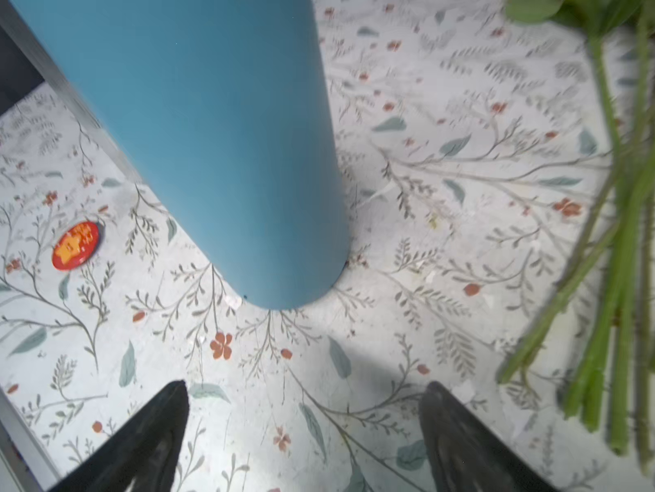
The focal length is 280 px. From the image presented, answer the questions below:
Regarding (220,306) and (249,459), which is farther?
(220,306)

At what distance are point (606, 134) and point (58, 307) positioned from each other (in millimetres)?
472

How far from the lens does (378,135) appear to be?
26.5 cm

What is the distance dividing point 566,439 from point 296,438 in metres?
0.14

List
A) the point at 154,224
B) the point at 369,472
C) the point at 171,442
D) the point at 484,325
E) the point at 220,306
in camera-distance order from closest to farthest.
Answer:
the point at 171,442 < the point at 369,472 < the point at 484,325 < the point at 220,306 < the point at 154,224

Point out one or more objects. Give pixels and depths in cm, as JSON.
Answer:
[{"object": "loose flowers", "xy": [626, 238], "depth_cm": 19.0}]

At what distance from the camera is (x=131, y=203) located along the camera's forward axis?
263 millimetres

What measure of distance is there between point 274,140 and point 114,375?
0.21 metres

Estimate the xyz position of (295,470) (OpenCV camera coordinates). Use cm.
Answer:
(-1.9, 11.9, 15.8)

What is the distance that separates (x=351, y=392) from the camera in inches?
6.79

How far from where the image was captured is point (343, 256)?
187mm

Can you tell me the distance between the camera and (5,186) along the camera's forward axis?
30.0 centimetres

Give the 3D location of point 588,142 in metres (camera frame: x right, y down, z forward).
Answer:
(0.205, -0.077, 0.235)

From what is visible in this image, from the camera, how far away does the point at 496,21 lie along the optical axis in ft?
1.05

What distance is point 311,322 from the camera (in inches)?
7.64

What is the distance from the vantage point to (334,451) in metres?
0.16

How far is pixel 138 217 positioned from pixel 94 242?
0.04m

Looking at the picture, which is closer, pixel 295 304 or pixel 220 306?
pixel 295 304
